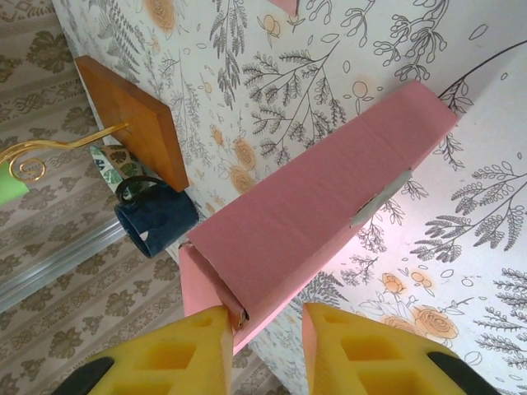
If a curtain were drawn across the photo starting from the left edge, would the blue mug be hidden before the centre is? yes
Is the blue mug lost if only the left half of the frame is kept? no
